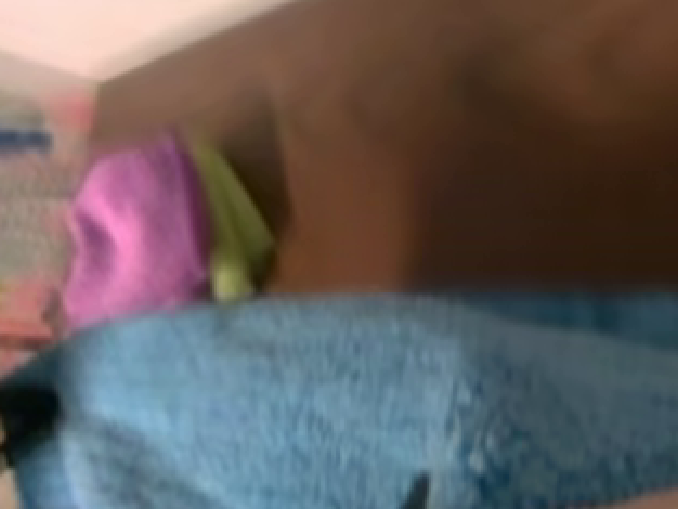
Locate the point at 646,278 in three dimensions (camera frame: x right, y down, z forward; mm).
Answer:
(132, 10, 285)

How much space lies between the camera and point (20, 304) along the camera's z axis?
1203 millimetres

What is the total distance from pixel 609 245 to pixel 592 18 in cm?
11.6

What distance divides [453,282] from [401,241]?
0.053 meters

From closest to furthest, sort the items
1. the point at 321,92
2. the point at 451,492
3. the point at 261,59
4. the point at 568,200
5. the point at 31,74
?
the point at 451,492
the point at 568,200
the point at 321,92
the point at 261,59
the point at 31,74

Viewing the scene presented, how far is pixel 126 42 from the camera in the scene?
2.868 feet

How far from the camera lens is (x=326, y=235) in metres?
0.488

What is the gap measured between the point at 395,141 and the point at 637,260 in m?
0.195

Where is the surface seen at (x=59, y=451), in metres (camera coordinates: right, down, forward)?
(-0.107, 0.077, 0.291)

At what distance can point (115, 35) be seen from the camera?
0.865 m

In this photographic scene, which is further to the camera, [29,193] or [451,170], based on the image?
[29,193]

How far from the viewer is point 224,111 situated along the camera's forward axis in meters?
0.655

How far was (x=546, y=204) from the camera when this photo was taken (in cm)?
33.7

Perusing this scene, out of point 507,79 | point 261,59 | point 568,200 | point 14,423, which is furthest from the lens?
point 261,59

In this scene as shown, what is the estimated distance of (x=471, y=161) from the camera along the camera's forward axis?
385mm

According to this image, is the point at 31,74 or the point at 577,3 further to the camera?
the point at 31,74

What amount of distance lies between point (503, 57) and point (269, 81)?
26.3 cm

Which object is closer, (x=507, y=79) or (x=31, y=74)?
(x=507, y=79)

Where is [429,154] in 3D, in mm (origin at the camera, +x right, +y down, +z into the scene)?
(55, -59, 415)

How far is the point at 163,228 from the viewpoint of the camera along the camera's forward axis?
1.703ft

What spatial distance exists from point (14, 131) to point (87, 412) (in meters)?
0.992

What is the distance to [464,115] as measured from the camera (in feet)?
1.296

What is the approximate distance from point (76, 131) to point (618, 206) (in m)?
1.056
